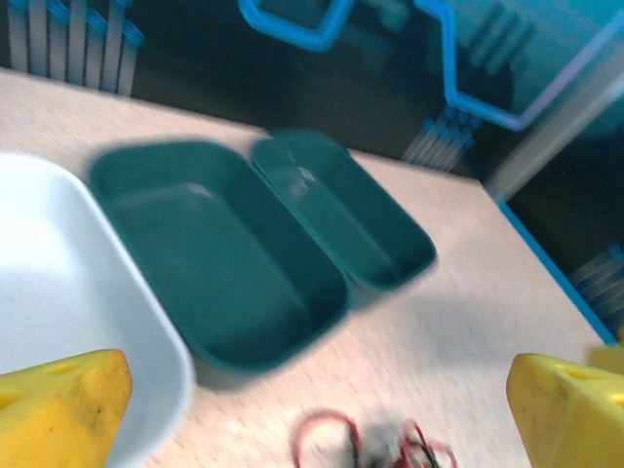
> Compared with panning left, does panning the camera right carry less or more chance of the white tray @ x=76, y=296 blocking the middle of the view?
A) less
B) more
A)
> Using clock directions with 12 straight ahead, is the white tray @ x=76, y=296 nearer 9 o'clock or 3 o'clock for someone behind the camera facing the same way?
A) 9 o'clock
B) 3 o'clock
A)
